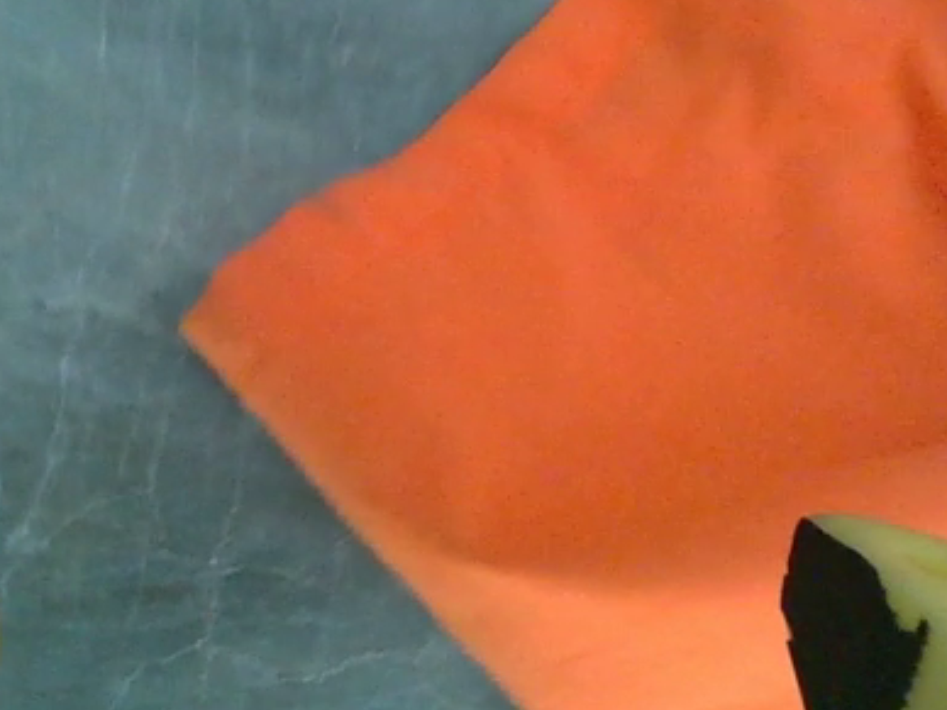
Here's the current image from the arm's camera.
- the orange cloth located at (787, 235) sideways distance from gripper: 3.3 in right
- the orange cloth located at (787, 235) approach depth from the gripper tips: 4.2 in
